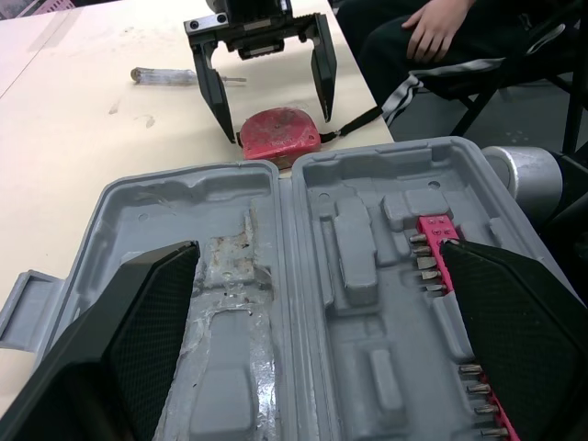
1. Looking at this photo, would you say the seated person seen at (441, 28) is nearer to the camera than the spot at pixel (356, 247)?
no
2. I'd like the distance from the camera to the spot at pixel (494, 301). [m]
The depth is 0.076 meters.
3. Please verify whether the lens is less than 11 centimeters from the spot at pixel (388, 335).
no
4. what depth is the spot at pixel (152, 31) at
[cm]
Looks like 51.1 centimeters.
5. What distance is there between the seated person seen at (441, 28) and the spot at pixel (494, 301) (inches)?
Just about 34.0 inches.
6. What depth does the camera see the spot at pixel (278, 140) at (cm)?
Depth: 26.6 centimeters.
